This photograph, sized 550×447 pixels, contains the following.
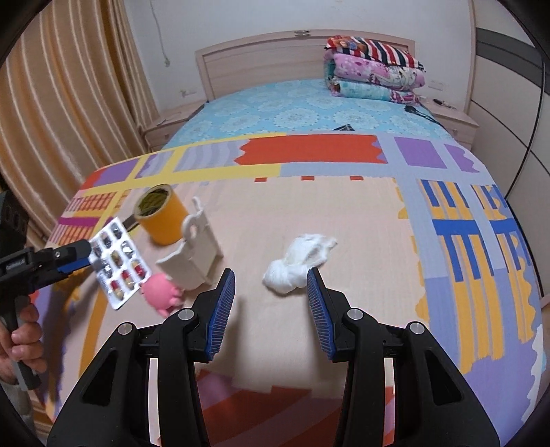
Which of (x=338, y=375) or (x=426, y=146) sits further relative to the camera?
(x=426, y=146)

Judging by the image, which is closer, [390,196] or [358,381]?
[358,381]

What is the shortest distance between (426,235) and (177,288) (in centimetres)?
20.9

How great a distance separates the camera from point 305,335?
124 mm

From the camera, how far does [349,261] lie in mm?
151

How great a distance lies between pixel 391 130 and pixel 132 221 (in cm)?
99.2

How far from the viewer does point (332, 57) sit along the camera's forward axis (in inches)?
38.92

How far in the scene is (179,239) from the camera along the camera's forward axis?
19.2 cm

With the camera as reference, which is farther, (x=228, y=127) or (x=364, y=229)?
(x=228, y=127)

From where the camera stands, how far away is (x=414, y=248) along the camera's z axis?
5.72 inches

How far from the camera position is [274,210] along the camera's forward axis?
19.4 cm

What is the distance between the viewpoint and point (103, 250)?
174mm

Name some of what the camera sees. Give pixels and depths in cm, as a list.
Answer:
- blister pack (120, 261): 17.3 cm
- yellow tape roll (160, 213): 16.5 cm
- pink toy (160, 292): 13.8 cm
- crumpled white tissue (296, 261): 13.7 cm

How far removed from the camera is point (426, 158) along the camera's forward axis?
0.680 feet

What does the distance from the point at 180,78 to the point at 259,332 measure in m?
2.16

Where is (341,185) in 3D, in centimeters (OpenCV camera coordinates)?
(6.6, -3.9, 20.0)

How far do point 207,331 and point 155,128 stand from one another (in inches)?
76.26

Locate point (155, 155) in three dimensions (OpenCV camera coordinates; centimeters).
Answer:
(-21.1, -12.2, 31.7)
